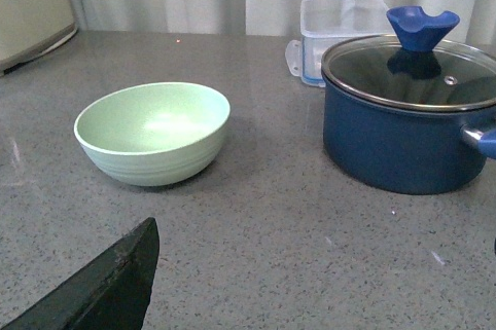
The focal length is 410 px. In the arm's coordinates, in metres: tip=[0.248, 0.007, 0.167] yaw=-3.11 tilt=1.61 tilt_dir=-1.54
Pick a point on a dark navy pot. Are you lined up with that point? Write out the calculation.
Dark navy pot: pixel (416, 124)
Where the gripper would land if lowered vertically: below the image
Gap right in the image ≈ 0.087 m
Gap up in the image ≈ 0.202 m
Image right, in the arm's axes = (cos(yaw), sin(yaw)) = (cos(-3.11), sin(-3.11)) = (-1.000, -0.032)
Image up, in the arm's axes = (-sin(yaw), cos(yaw)) = (0.032, -1.000)
Move = gap right * image right + gap up * image up = 0.087 * (-1.000, -0.032) + 0.202 * (0.032, -1.000) = (-0.081, -0.205) m
New position = tip + move = (0.248, 0.007) + (-0.081, -0.205) = (0.167, -0.198) m
Length of the move = sqrt((-0.081)^2 + (-0.205)^2) = 0.220 m
Lined up (within 0.02 m)? 0.220 >= 0.02, so no
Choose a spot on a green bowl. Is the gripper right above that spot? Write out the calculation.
Green bowl: pixel (152, 133)
Where the gripper would land if lowered vertically: below the image
Gap right in the image ≈ -0.149 m
Gap up in the image ≈ 0.294 m
Image right, in the arm's axes = (cos(yaw), sin(yaw)) = (cos(-3.11), sin(-3.11)) = (-1.000, -0.032)
Image up, in the arm's axes = (-sin(yaw), cos(yaw)) = (0.032, -1.000)
Move = gap right * image right + gap up * image up = -0.149 * (-1.000, -0.032) + 0.294 * (0.032, -1.000) = (0.158, -0.289) m
New position = tip + move = (0.248, 0.007) + (0.158, -0.289) = (0.406, -0.282) m
Length of the move = sqrt(0.158^2 + (-0.289)^2) = 0.329 m
Lined up (within 0.02 m)? 0.329 >= 0.02, so no
